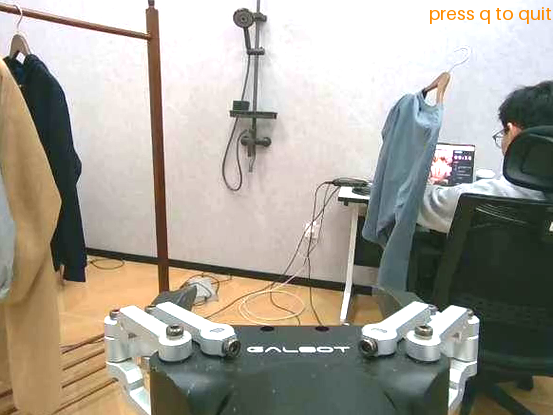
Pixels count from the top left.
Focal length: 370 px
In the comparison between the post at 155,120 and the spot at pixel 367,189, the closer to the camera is the post at 155,120.
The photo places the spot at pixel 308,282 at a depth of 8.3 ft.
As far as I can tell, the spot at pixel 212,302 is 7.4 ft from the camera.
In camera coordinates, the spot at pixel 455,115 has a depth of 6.9 ft.
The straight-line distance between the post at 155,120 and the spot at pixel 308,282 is 4.9 ft.
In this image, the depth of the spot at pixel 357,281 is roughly 8.1 ft.
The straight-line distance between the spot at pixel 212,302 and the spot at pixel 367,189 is 3.7 ft.
